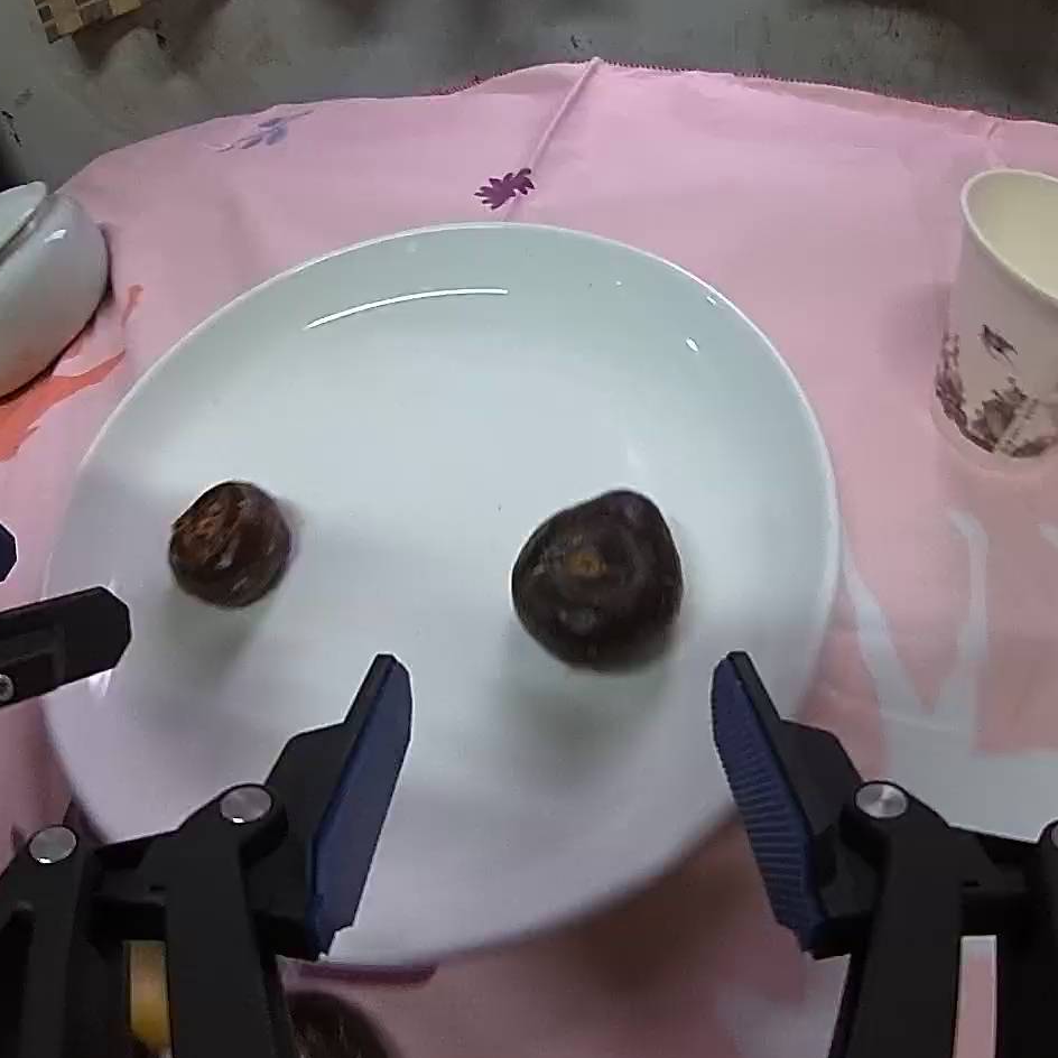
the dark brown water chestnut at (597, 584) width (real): 4.4 cm
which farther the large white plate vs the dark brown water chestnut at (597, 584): the large white plate
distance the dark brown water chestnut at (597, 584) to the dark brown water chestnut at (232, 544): 11.2 cm
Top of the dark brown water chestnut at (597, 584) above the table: 2.6 cm
